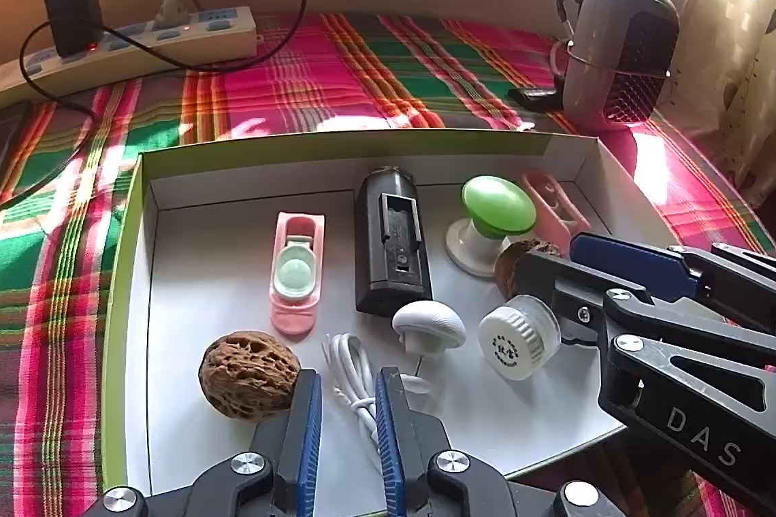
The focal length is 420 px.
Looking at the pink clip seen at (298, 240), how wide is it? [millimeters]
17 millimeters.

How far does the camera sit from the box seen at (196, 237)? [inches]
6.9 inches.

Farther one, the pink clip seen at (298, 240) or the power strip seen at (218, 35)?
The power strip.

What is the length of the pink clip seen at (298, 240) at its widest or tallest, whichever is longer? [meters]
0.046 meters.

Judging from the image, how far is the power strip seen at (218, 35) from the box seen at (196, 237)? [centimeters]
19.9 centimeters.

